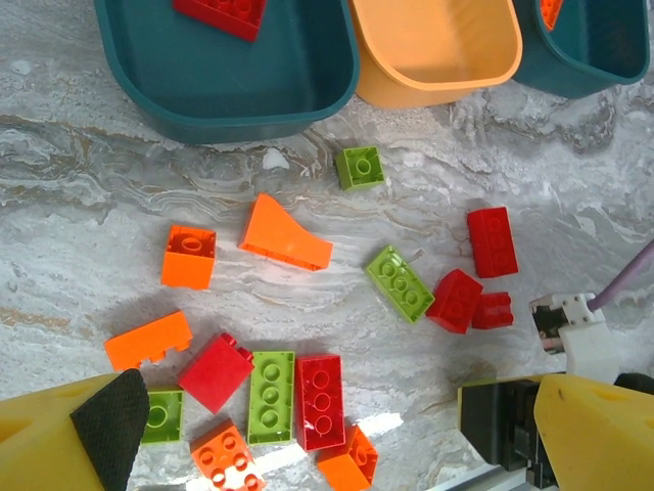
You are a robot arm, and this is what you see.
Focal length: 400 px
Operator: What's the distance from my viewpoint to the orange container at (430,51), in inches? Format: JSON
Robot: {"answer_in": 15.5}
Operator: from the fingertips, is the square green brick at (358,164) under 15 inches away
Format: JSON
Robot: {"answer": true}
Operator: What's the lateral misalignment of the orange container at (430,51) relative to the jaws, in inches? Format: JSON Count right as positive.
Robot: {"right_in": 3.6}
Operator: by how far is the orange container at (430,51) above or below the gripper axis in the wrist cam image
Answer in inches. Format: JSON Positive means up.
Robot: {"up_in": 3.0}
